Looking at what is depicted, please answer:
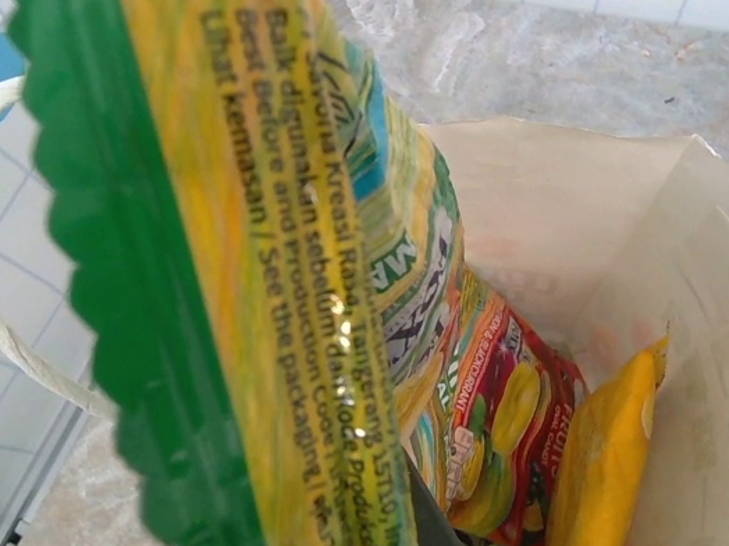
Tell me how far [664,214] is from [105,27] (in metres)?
0.211

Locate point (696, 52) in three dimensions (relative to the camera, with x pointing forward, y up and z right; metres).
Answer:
(0.520, 0.207, 0.311)

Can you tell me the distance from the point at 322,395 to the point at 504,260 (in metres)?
0.247

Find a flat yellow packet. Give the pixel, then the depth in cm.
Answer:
(601, 492), 21.3 cm

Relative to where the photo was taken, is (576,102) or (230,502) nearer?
(230,502)

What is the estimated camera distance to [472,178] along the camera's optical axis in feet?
0.792

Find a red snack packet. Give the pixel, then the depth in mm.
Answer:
[505, 423], 268 mm

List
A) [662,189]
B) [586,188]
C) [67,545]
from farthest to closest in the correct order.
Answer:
[67,545]
[586,188]
[662,189]

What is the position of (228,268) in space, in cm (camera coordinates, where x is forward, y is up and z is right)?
(5.8, 0.0, -1.5)

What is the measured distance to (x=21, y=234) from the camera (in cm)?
41.1

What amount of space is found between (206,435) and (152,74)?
0.125 ft

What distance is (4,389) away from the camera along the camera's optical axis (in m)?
0.434

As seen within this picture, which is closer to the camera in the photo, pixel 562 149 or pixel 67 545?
pixel 562 149

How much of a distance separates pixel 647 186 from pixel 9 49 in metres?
0.400

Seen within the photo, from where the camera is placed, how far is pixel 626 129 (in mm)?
494

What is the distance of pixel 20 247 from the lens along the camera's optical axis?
0.413 m

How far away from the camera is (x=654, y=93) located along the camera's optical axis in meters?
0.506

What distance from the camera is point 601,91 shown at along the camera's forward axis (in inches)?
20.34

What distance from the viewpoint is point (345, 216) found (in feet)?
0.209
